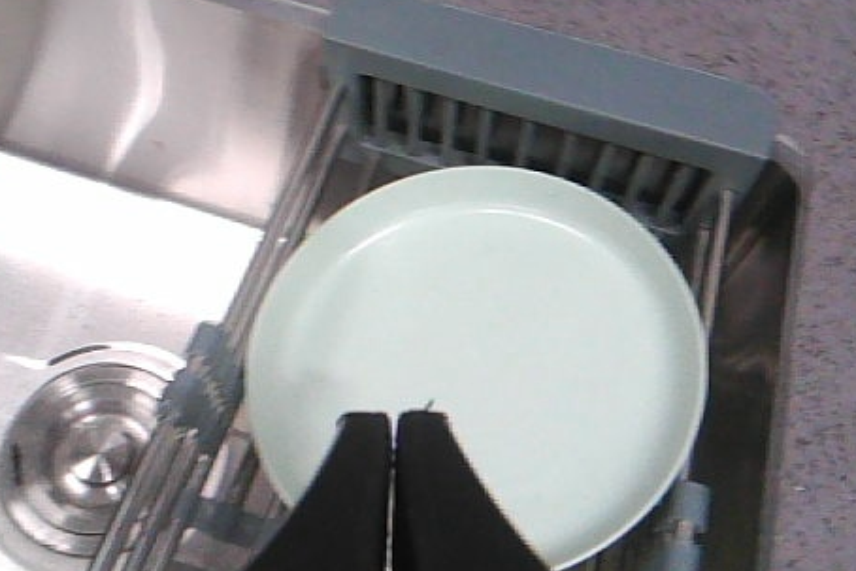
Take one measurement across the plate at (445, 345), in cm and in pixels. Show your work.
True size ≈ 17.4 cm
Edges: (265, 300), (702, 409)
Apparent size = √((702 − 265)² + (409 − 300)²) = 450 px
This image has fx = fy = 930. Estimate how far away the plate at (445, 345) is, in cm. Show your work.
Distance from the camera = focal length × true size / apparent size = 930 × 17.4 / 450 = 36.0 cm
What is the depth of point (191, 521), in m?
0.34
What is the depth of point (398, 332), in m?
0.39
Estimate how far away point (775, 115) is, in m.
0.39
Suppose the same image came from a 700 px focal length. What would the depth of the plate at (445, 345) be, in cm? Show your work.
Distance from the camera = focal length × true size / apparent size = 700 × 17.4 / 450 = 27.1 cm
